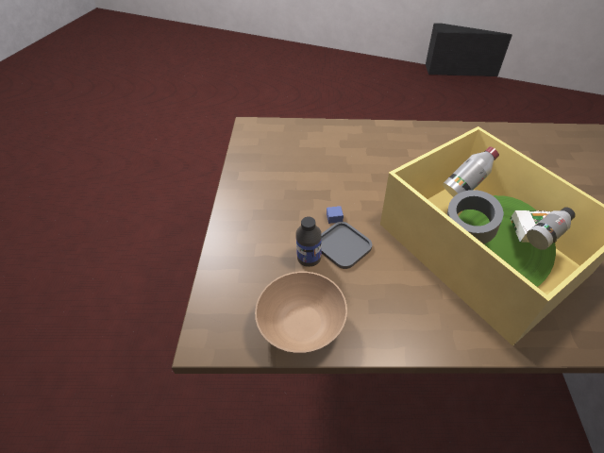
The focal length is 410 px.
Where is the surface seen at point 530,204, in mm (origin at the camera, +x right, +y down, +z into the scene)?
(550, -53, 948)

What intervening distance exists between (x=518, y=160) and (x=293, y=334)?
648 mm

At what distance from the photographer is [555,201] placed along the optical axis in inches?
34.96

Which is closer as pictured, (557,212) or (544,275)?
(557,212)

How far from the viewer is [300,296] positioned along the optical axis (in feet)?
2.853

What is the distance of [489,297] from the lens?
784 millimetres

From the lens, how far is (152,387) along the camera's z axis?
1565 mm

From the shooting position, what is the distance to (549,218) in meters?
0.808

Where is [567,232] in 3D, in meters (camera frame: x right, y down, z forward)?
(0.608, 0.014, 0.895)

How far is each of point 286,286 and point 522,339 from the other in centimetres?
49.1

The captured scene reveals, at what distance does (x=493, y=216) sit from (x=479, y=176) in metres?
0.096

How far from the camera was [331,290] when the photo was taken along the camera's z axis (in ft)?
2.766

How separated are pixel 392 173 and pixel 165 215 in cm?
153.6

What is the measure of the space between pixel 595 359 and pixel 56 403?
1.683 metres

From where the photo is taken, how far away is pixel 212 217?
1044 millimetres

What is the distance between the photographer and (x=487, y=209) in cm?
84.3

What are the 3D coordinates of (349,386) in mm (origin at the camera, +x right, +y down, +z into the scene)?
(180, 598, 1530)

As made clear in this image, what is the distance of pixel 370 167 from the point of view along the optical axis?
3.792ft

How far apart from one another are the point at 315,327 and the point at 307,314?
0.114ft
